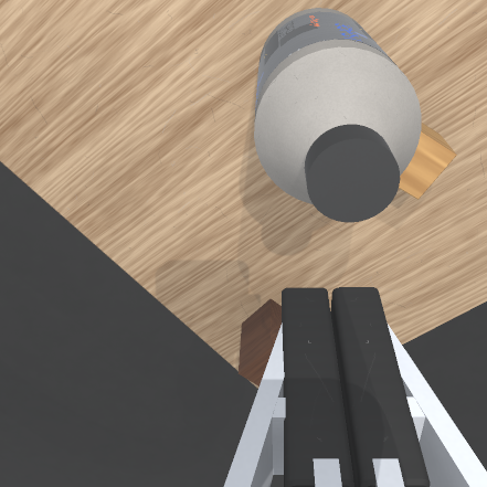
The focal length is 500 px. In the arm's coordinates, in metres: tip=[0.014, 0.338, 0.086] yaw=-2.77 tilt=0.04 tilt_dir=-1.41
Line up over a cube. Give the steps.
Cube: pixel (426, 162)
Going straight down, the gripper lands at: (301, 139)
Gap right in the image ≈ 0.076 m
Gap up in the image ≈ -0.050 m
Image right, in the arm's axes = (cos(yaw), sin(yaw)) = (cos(-2.77), sin(-2.77)) = (-0.932, -0.363)
Image up, in the arm's axes = (-sin(yaw), cos(yaw)) = (0.363, -0.932)
Move = gap right × image right + gap up × image up = 0.076 × (-0.932, -0.363) + (-0.050) × (0.363, -0.932) = (-0.089, 0.019) m
Goal = tip + move = (0.014, 0.338) + (-0.089, 0.019) = (-0.075, 0.357) m
Distance to move = √((-0.089)² + 0.019²) = 0.091 m
Lined up before the move (within 0.02 m)? 0.091 ≥ 0.02, so no
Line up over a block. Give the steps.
Block: pixel (258, 340)
Going straight down, the gripper lands at: (301, 139)
Gap right in the image ≈ -0.020 m
Gap up in the image ≈ -0.181 m
Image right, in the arm's axes = (cos(yaw), sin(yaw)) = (cos(-2.77), sin(-2.77)) = (-0.932, -0.363)
Image up, in the arm's axes = (-sin(yaw), cos(yaw)) = (0.363, -0.932)
Move = gap right × image right + gap up × image up = -0.020 × (-0.932, -0.363) + (-0.181) × (0.363, -0.932) = (-0.047, 0.176) m
Goal = tip + move = (0.014, 0.338) + (-0.047, 0.176) = (-0.033, 0.514) m
Distance to move = √((-0.047)² + 0.176²) = 0.182 m
Lined up before the move (within 0.02 m)? 0.182 ≥ 0.02, so no
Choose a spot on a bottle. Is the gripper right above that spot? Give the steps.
Bottle: pixel (334, 115)
Going straight down, the gripper lands at: (301, 139)
Gap right in the image ≈ 0.011 m
Gap up in the image ≈ 0.009 m
Image right, in the arm's axes = (cos(yaw), sin(yaw)) = (cos(-2.77), sin(-2.77)) = (-0.932, -0.363)
Image up, in the arm's axes = (-sin(yaw), cos(yaw)) = (0.363, -0.932)
Move = gap right × image right + gap up × image up = 0.011 × (-0.932, -0.363) + 0.009 × (0.363, -0.932) = (-0.007, -0.012) m
Goal = tip + move = (0.014, 0.338) + (-0.007, -0.012) = (0.007, 0.326) m
Distance to move = √((-0.007)² + (-0.012)²) = 0.014 m
Lined up (within 0.02 m)? 0.014 < 0.02, so yes
